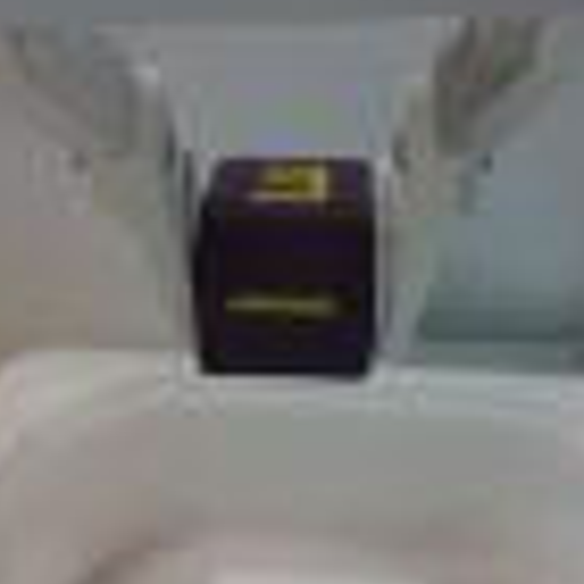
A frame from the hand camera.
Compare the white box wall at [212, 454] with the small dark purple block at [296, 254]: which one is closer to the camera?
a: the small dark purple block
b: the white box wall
a: the small dark purple block

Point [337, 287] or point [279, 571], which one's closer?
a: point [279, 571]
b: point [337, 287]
b: point [337, 287]

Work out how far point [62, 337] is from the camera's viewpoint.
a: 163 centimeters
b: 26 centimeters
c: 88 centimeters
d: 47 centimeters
d: 47 centimeters

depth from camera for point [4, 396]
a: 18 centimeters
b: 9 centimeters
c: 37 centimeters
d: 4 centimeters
c: 37 centimeters

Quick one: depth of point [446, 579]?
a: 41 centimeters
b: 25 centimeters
a: 41 centimeters

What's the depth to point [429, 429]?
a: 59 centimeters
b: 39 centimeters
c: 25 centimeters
b: 39 centimeters

